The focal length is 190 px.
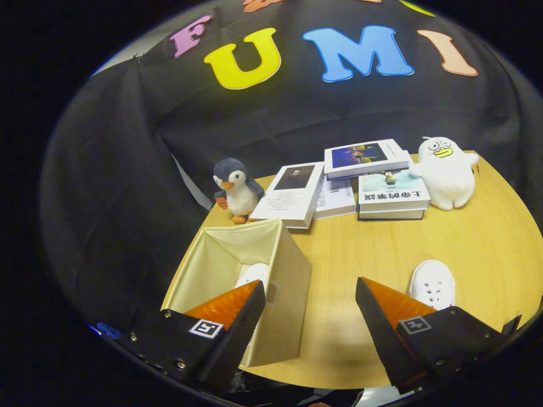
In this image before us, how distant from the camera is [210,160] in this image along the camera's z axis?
935mm

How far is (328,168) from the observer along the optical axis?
489 mm

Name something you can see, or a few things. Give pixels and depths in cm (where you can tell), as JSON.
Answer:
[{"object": "round wooden table", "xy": [485, 243]}, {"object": "white plush duck", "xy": [446, 172], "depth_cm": 27.0}, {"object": "plush penguin", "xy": [236, 189], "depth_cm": 54.6}, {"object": "storage box", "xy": [281, 282], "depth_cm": 24.4}]

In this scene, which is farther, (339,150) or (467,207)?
(339,150)

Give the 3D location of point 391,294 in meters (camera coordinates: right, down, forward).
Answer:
(0.079, 0.073, 0.093)

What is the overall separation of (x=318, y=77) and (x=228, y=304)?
2.511ft

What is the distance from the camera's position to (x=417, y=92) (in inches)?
16.03

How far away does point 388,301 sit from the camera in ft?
0.285

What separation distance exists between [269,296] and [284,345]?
11.1 centimetres

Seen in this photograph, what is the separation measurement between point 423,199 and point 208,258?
490 mm

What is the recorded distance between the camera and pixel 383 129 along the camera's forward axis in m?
0.590

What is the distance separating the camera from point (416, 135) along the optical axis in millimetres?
543

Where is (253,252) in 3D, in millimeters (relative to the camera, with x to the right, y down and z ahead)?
(-42, 123, 395)

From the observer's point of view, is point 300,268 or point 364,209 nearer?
point 300,268

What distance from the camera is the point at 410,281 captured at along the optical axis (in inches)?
9.75

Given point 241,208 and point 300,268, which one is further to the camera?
point 241,208

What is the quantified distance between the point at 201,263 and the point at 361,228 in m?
0.376

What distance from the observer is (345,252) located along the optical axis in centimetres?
37.4
